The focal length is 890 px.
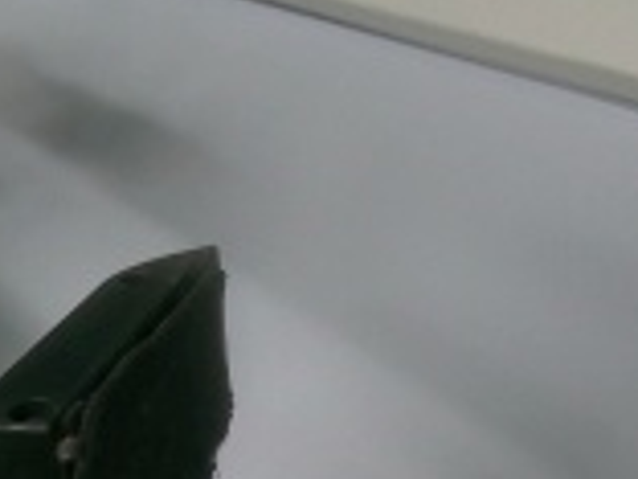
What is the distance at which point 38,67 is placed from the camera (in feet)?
1.161

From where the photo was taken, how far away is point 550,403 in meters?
0.173

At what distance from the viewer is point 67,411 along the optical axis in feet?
0.231

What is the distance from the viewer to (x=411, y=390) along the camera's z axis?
0.625 feet

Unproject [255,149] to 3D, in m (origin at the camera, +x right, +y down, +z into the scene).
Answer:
(-0.017, -0.026, 0.266)

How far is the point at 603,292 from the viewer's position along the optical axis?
183mm

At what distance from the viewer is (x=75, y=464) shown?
6.9 cm

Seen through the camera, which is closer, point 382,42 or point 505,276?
point 505,276

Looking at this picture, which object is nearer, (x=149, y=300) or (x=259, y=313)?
(x=149, y=300)

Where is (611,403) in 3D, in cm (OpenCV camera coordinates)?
(5.7, 3.2, 16.7)

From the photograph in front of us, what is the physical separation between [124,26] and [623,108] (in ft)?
0.665

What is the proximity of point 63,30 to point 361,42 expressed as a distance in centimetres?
14.4

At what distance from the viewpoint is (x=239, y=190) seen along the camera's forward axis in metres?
0.258

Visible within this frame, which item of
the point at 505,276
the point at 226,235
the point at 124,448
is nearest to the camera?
the point at 124,448

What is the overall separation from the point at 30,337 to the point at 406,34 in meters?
0.136

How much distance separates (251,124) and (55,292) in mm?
74

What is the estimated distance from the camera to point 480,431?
0.580 ft

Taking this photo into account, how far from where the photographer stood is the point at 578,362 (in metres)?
0.176

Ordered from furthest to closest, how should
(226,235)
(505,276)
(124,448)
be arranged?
(226,235), (505,276), (124,448)

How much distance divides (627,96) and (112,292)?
0.508 ft

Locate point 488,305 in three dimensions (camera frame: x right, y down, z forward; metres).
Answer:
(0.038, 0.015, 0.195)

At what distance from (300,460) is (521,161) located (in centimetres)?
8.9
